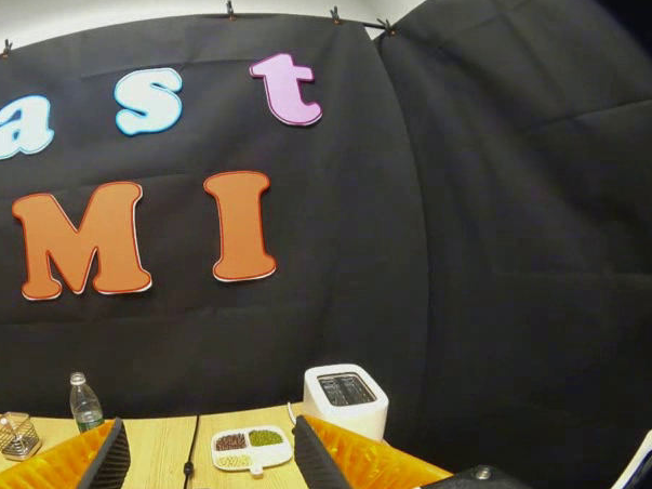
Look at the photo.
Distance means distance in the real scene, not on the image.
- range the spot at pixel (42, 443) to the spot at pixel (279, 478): 56.6 cm
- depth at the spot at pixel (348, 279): 100.5 cm
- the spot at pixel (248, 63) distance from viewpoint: 93.6 cm
